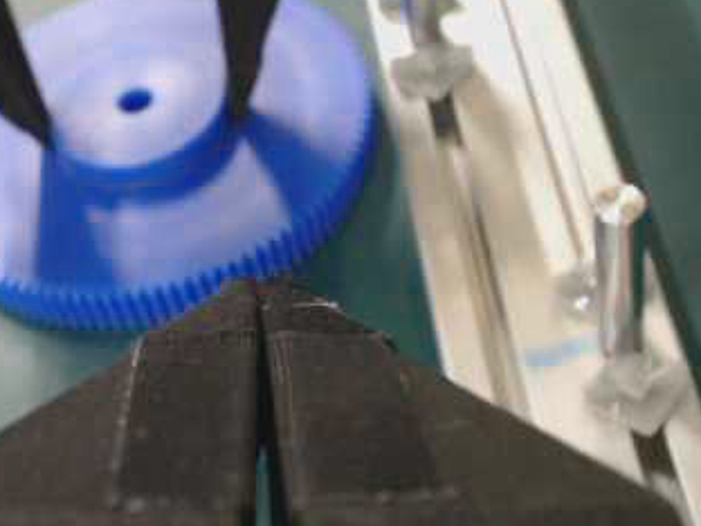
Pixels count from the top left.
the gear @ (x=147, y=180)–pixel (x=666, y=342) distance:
163 millimetres.
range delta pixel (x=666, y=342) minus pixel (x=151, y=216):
-71 millimetres.
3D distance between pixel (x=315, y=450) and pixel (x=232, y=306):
38 millimetres.
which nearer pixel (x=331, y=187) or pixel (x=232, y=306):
Pixel (x=232, y=306).
